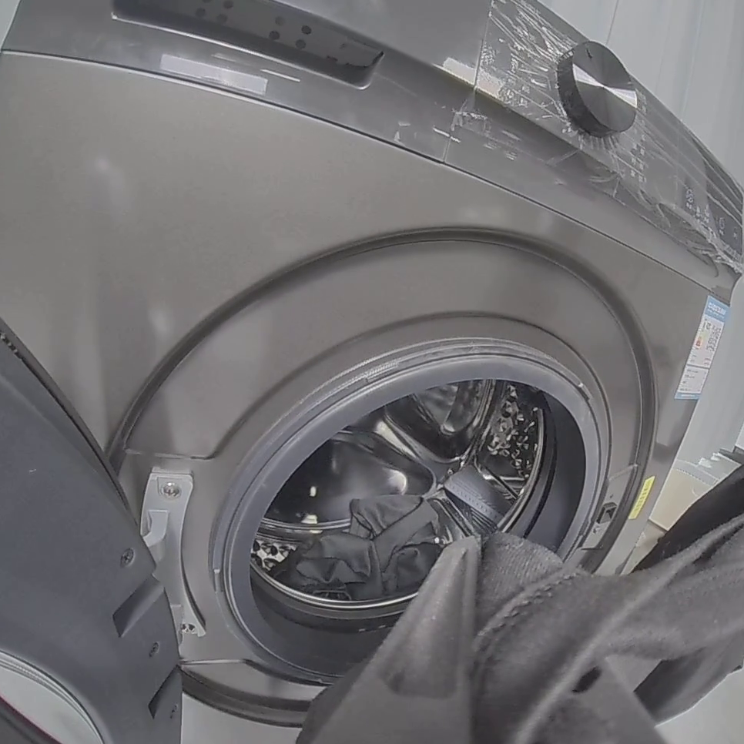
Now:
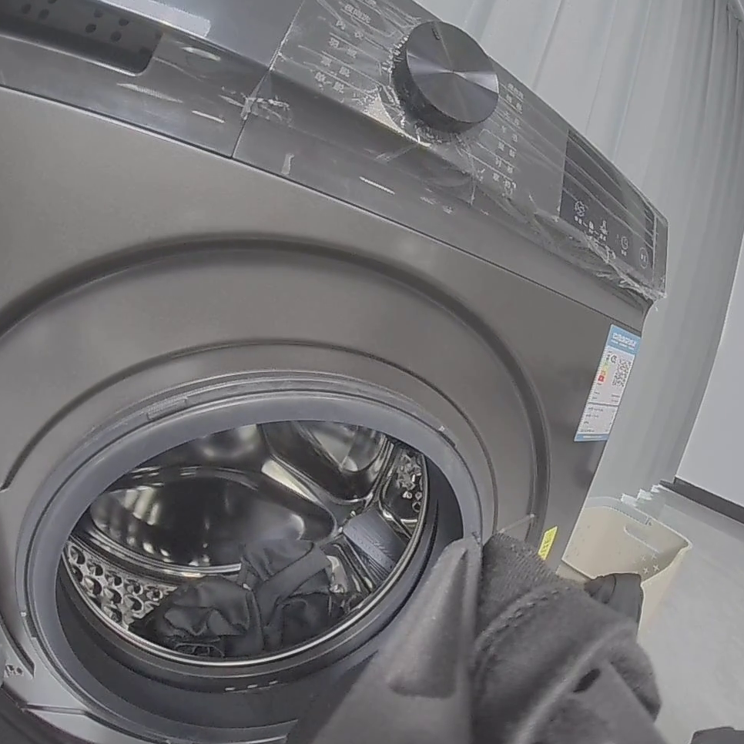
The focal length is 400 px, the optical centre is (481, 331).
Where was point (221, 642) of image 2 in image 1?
[347, 589]
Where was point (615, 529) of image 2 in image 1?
[685, 491]
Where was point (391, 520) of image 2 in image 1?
[487, 477]
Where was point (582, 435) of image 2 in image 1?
[681, 393]
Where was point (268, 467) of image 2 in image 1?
[380, 430]
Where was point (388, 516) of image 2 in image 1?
[484, 473]
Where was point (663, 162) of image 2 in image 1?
[727, 127]
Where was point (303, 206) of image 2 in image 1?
[496, 203]
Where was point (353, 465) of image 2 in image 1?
[451, 427]
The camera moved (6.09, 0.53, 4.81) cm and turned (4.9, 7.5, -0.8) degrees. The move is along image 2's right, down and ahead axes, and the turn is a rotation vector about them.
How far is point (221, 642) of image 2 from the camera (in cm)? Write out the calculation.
Match in image 1: (347, 589)
Lens distortion: too large to triangulate
Estimated depth: about 30.5 cm
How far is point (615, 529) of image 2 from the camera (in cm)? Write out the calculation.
Match in image 1: (685, 491)
Lens distortion: too large to triangulate
Estimated depth: about 90.2 cm
